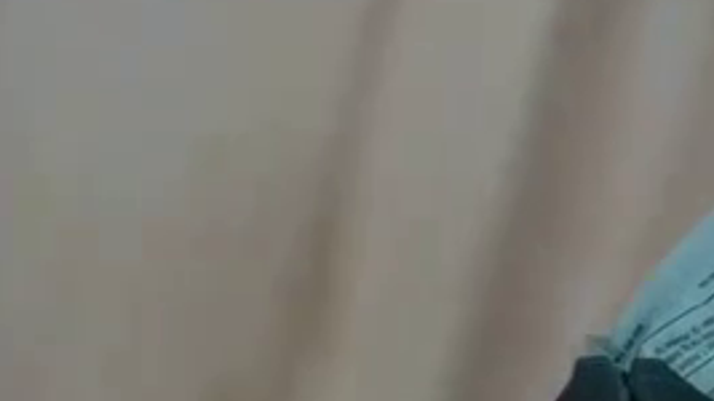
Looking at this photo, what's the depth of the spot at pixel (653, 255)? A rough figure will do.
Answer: 23cm
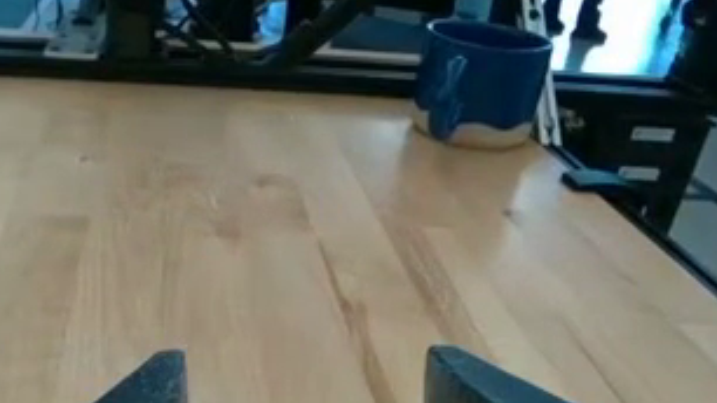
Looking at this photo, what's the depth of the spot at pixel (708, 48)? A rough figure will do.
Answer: 82cm
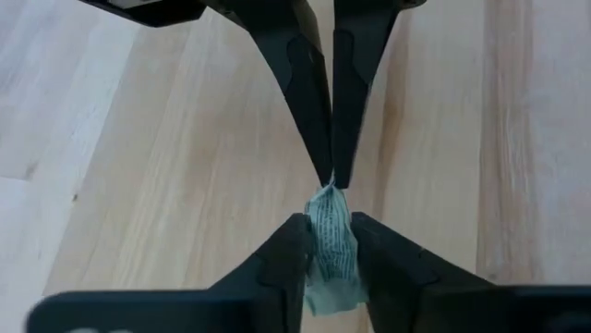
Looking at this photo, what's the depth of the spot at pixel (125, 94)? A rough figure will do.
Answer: 21cm
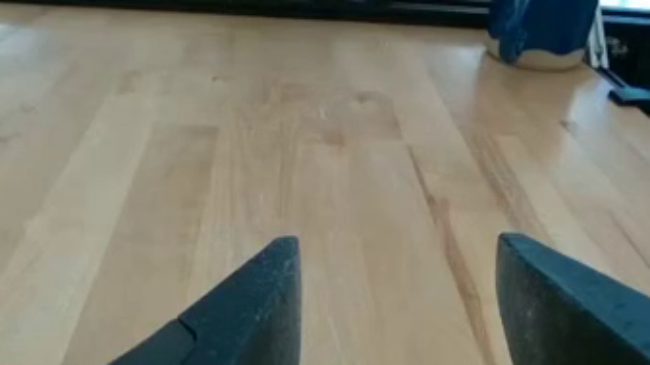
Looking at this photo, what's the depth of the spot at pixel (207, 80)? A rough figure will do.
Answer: 54cm
